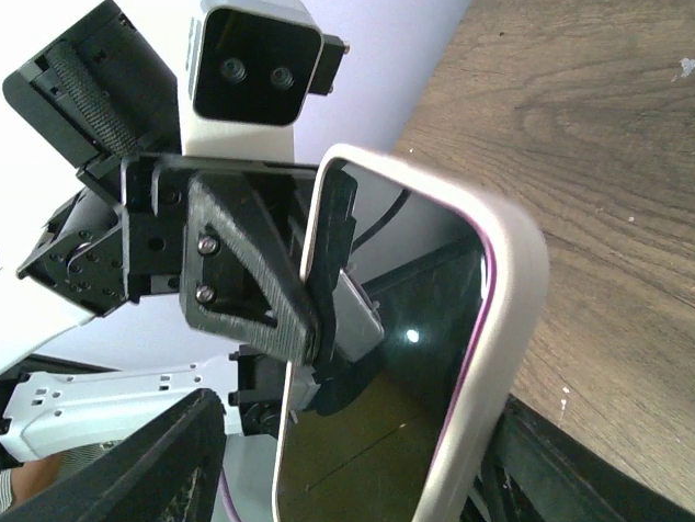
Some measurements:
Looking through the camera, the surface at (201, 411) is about 8.7 centimetres away.
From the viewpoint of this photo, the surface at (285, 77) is 15.8 centimetres away.
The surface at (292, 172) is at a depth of 17.9 centimetres.
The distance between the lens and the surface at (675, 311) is 25.9 centimetres.
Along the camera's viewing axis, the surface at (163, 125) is 22.0 centimetres out.
